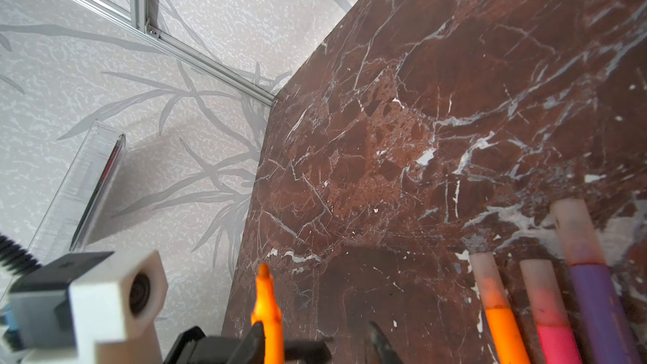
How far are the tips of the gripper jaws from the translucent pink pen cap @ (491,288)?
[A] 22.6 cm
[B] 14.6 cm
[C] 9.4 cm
B
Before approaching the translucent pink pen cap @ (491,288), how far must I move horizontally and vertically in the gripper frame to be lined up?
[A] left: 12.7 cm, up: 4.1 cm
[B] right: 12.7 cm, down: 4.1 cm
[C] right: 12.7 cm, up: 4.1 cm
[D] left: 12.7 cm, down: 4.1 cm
B
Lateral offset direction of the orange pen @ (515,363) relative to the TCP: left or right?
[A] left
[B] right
B
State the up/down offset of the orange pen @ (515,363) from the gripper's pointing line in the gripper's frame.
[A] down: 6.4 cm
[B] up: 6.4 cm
A
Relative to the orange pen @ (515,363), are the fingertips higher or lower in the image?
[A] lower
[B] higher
B
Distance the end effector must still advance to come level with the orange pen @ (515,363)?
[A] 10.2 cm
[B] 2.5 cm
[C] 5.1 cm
B
